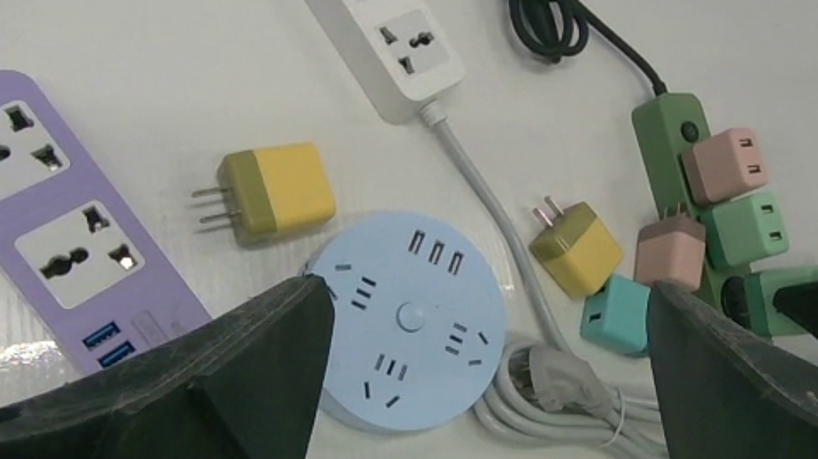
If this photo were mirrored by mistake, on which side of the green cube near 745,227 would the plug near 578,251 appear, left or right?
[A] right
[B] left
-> [A]
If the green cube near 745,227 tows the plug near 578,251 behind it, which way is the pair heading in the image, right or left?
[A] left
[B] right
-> [B]
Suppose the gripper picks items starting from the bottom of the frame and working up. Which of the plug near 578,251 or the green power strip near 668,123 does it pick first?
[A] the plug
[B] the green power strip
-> [A]
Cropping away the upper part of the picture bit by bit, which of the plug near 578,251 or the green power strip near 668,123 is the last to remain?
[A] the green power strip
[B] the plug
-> [B]
